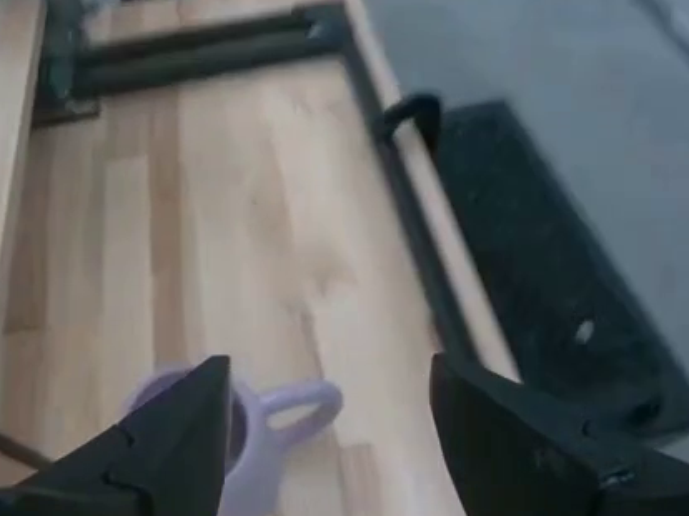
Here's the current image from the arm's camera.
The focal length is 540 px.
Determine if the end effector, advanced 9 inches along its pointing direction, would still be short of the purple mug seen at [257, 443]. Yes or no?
no
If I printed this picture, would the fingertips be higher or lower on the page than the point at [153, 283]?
lower
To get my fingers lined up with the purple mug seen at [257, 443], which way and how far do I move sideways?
left 2.3 centimetres
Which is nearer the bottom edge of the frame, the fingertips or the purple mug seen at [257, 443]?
the purple mug seen at [257, 443]
